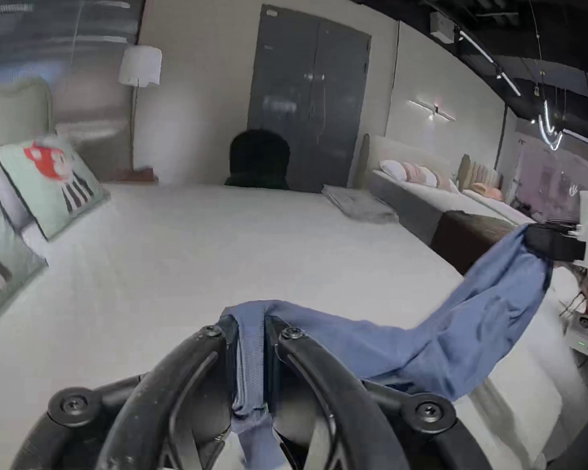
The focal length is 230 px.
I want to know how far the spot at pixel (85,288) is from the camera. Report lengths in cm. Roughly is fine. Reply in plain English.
Somewhere near 36 cm.
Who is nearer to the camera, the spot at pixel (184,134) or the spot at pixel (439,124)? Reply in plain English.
It's the spot at pixel (184,134).
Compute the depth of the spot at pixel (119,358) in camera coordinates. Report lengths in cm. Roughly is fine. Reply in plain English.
27 cm.
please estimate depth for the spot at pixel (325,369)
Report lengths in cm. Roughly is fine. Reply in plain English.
About 7 cm.
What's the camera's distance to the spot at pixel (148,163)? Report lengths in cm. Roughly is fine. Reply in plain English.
Roughly 213 cm.
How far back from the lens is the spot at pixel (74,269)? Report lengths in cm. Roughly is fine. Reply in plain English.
I'd estimate 39 cm.
